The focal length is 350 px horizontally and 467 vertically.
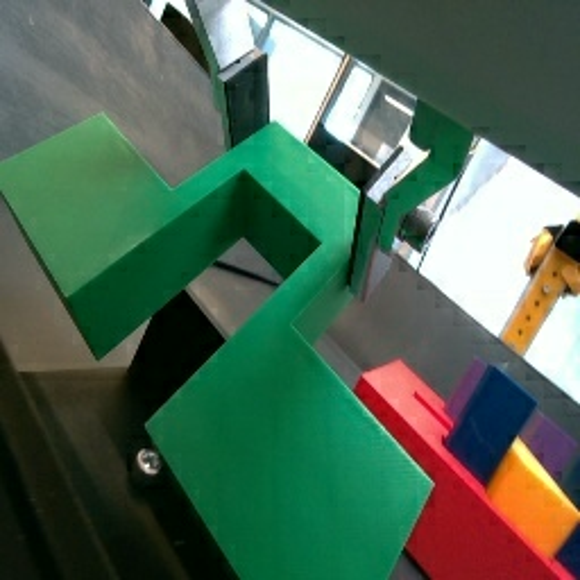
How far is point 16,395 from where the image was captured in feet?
0.385

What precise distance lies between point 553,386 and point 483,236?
49.12 inches

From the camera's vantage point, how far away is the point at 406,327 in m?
0.533

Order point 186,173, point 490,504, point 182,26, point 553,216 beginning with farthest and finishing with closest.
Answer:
1. point 182,26
2. point 553,216
3. point 186,173
4. point 490,504

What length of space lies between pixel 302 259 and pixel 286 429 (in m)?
0.083

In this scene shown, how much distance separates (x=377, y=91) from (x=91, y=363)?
2271 millimetres

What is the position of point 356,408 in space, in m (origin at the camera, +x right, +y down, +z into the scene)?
(0.029, 0.036, 0.140)

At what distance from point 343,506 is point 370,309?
1.469 ft

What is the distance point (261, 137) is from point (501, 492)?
0.223 metres

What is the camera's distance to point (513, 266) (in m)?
1.516

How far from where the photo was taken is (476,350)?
49.8cm

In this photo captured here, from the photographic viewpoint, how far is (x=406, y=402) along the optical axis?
280 mm

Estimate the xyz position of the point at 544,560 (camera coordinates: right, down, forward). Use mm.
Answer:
(148, 115, 199)

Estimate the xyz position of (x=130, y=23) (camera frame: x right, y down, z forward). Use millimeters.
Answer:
(-159, -206, 362)

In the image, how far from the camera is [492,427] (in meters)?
0.239

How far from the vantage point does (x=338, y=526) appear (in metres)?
0.119

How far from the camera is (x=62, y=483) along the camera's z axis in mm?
108

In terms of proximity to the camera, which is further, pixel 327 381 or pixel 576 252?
pixel 576 252

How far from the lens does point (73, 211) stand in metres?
0.175

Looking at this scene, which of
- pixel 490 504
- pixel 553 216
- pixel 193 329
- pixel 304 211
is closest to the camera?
pixel 193 329

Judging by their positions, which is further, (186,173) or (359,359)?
(359,359)

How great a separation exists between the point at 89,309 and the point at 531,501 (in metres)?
0.260
